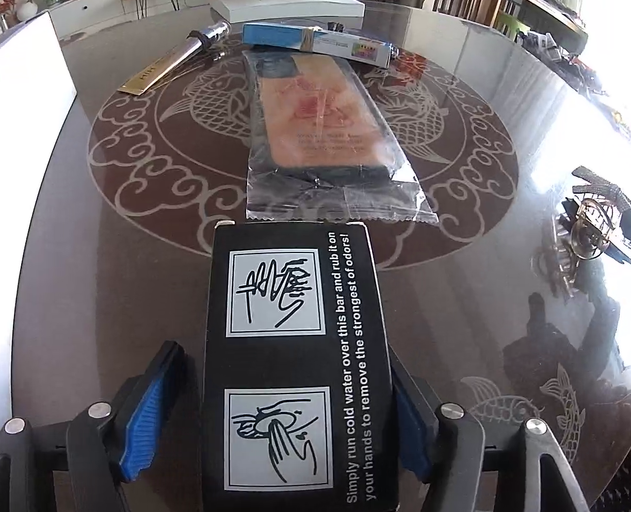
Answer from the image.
Pixel (x=218, y=18) lies at roughly 327mm from the camera.
Of the two, pixel (x=490, y=138) and pixel (x=417, y=314), the farther is pixel (x=490, y=138).
From where the picture was taken, pixel (x=208, y=458) is about 72mm away.
The camera sees pixel (x=466, y=256) at a depth of 157mm.
Pixel (x=350, y=219) has a depth from the camera of 157mm.
